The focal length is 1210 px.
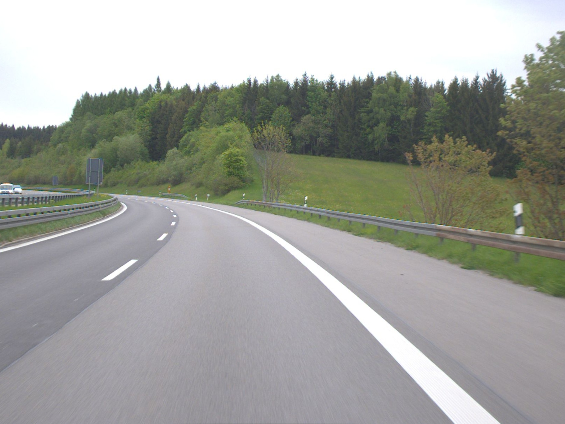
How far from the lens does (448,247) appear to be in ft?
97.3

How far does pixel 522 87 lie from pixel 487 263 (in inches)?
784

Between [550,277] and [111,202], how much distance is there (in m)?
58.3

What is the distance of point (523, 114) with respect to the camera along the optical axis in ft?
136

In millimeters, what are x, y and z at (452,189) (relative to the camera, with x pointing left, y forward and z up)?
(-8809, 63059, 1172)

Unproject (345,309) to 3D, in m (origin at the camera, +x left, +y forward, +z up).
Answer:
(-0.81, 15.49, -1.23)

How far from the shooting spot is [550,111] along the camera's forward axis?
143 ft

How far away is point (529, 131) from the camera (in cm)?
4331

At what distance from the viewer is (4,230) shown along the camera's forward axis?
34894 millimetres

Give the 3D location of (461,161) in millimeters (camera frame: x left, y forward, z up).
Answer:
(-9521, 64780, 2661)

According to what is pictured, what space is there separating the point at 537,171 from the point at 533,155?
1.98 ft

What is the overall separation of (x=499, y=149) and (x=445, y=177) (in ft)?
10.9

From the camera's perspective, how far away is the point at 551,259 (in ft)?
71.5

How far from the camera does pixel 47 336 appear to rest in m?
12.3

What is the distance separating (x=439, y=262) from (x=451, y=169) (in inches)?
1586

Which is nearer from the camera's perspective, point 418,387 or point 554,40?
point 418,387

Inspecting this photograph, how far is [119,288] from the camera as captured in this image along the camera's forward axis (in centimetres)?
1836

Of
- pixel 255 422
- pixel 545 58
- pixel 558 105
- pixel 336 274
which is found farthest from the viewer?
pixel 545 58

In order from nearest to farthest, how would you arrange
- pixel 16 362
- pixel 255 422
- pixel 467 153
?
pixel 255 422 → pixel 16 362 → pixel 467 153

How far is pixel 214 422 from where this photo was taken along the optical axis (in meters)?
7.91

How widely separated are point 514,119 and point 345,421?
3544 centimetres

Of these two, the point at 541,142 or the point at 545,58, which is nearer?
the point at 541,142

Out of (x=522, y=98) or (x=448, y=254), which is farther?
(x=522, y=98)
